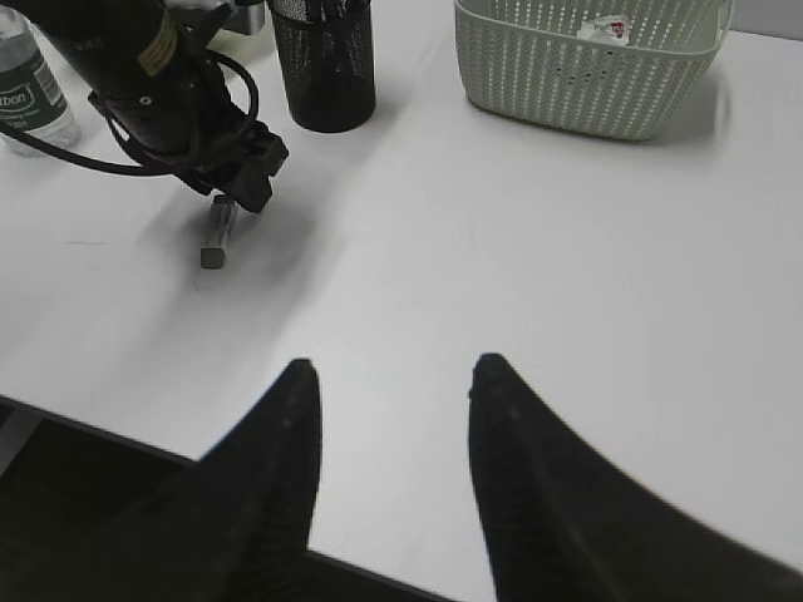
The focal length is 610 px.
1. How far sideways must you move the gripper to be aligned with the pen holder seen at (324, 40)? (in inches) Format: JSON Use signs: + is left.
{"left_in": 1.8}
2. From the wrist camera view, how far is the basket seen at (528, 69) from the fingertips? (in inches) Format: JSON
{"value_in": 16.0}
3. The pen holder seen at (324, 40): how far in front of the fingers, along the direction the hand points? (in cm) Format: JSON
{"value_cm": 38.9}
